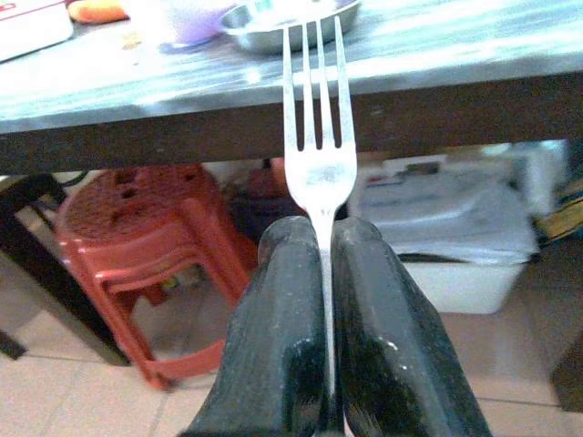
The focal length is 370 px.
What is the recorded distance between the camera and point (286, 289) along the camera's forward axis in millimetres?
65

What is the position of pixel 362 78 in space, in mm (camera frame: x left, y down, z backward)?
(-53, -102, -278)

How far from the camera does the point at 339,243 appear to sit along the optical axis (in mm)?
84

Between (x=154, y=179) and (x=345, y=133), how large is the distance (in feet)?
2.129

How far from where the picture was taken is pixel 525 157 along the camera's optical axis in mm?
803

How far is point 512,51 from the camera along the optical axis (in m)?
0.247

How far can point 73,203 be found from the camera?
0.710 metres

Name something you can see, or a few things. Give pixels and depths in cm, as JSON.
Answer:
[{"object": "slim silver metal fork", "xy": [311, 137], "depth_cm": 11.7}]

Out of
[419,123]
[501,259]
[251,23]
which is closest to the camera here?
[419,123]

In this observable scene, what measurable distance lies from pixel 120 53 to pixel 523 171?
807mm

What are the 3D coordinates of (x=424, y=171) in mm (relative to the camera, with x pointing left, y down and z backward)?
(-305, -98, -851)

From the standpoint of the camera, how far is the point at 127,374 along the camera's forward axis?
0.964m

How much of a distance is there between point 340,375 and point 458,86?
0.259 metres

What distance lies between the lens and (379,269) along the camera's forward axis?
2.73 inches

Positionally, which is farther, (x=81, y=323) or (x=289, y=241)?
(x=81, y=323)

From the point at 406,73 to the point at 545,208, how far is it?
0.687 m

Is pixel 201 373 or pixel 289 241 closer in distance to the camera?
pixel 289 241

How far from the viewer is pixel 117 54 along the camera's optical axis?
1.683 feet
